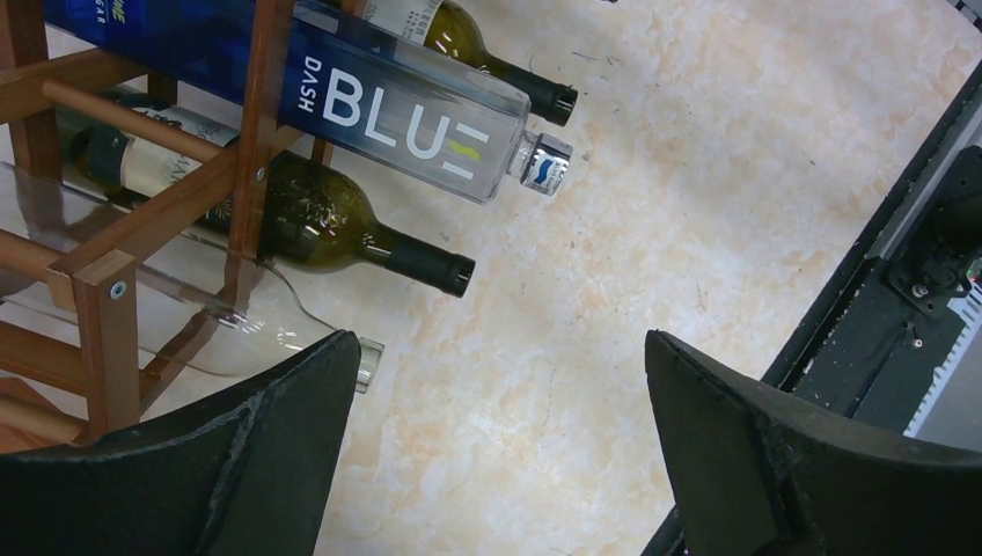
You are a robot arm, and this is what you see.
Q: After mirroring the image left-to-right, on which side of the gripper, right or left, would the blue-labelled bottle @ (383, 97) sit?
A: Right
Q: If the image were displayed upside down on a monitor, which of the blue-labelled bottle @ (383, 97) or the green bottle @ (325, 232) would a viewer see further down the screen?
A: The blue-labelled bottle
